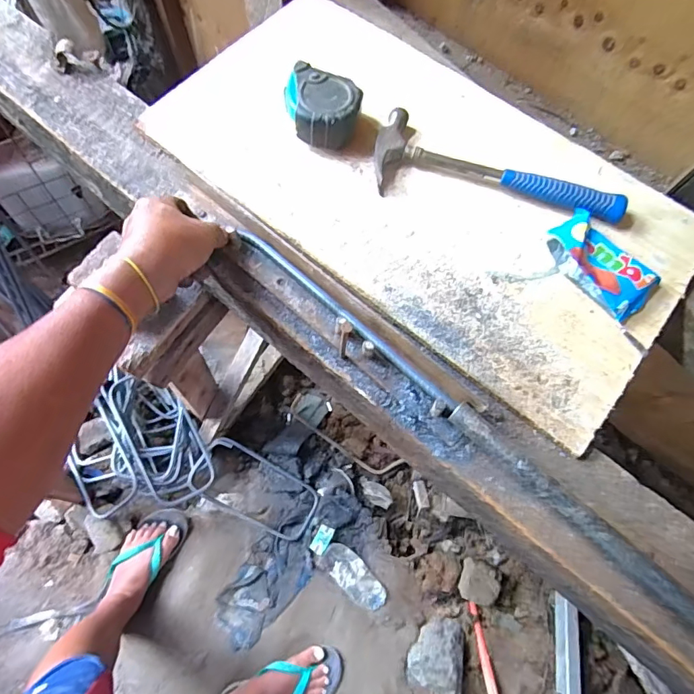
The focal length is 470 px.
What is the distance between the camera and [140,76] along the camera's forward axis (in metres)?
1.323

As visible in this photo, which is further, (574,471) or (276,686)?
(276,686)

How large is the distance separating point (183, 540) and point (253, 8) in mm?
1059

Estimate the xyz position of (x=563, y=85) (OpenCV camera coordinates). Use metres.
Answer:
(0.315, -0.380, 0.685)

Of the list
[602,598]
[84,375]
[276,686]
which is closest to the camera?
[84,375]

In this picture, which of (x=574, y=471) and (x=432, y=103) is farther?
(x=432, y=103)

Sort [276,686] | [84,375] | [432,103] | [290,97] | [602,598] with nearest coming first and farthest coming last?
1. [84,375]
2. [602,598]
3. [290,97]
4. [432,103]
5. [276,686]

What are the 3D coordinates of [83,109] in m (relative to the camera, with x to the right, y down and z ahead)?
(-0.308, -0.276, 0.549)

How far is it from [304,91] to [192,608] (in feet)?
3.504

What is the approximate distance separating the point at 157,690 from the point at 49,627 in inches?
11.33

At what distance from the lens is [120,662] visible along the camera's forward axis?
1016 millimetres

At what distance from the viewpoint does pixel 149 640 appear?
1029 millimetres

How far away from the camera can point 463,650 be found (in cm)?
106.2

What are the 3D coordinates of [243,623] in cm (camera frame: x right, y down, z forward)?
(-23.4, 62.2, 105.9)

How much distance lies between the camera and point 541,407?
0.428 m

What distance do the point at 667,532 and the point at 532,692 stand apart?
2.884 feet

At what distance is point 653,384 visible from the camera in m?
1.039

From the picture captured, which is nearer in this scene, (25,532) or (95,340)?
(95,340)

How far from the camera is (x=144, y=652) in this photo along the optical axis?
1.024 m

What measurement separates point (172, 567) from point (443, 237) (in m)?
0.985

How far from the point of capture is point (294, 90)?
1.626ft

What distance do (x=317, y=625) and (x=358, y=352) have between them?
886 millimetres

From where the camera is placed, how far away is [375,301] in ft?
1.502
